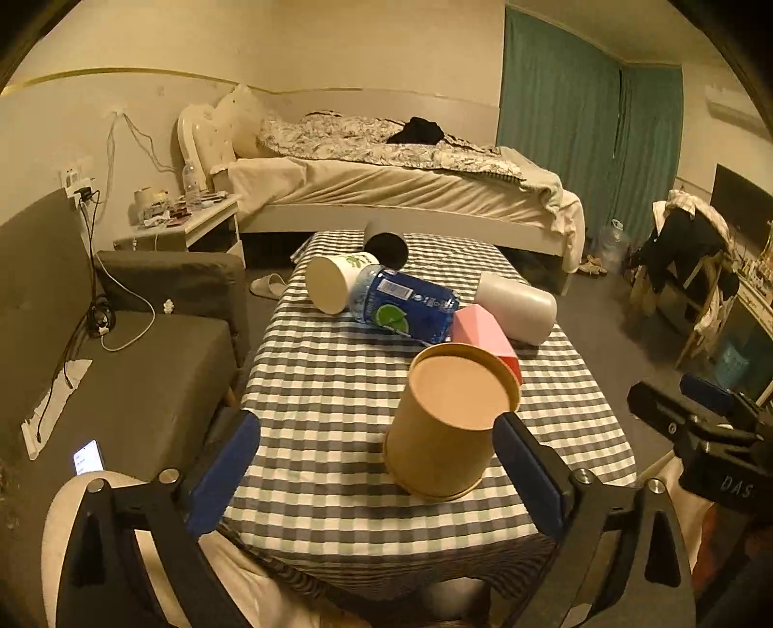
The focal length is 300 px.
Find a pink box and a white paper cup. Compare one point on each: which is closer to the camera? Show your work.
Pink box: at (476, 325), depth ≈ 27.5 cm
White paper cup: at (331, 276), depth ≈ 33.6 cm
Depths: 27.5 < 33.6
Closer: pink box
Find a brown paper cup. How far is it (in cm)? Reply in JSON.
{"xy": [438, 450], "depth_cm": 16.3}
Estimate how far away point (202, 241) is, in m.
1.036
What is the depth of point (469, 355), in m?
0.200
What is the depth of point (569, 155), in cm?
225.8
